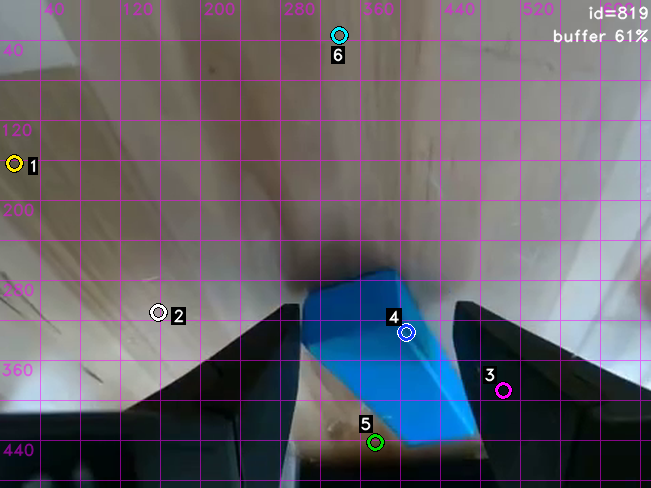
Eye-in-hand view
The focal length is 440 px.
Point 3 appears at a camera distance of 7.9 cm.
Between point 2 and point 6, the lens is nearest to point 6.
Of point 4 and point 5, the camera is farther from point 5.
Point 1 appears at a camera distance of 8.0 cm.
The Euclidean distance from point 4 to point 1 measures 8.3 cm.
